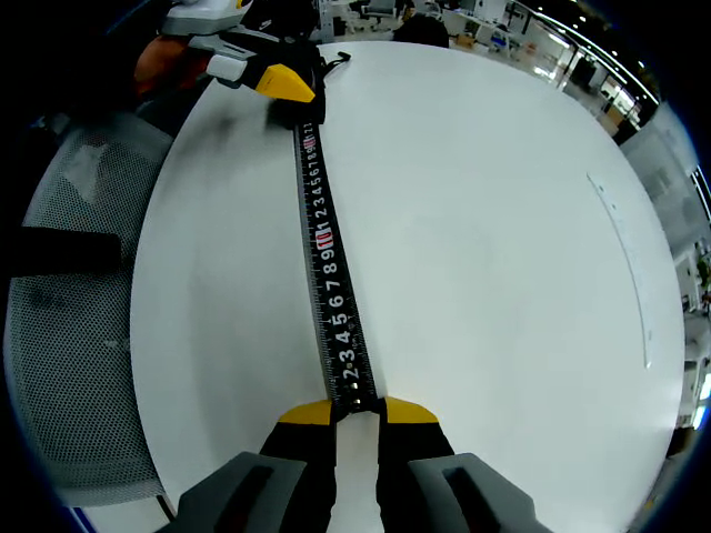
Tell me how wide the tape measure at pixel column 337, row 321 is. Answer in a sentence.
The physical width of the tape measure at pixel column 337, row 321 comes out to 23 mm.

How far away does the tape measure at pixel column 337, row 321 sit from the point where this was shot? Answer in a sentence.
The depth of the tape measure at pixel column 337, row 321 is 122 mm.

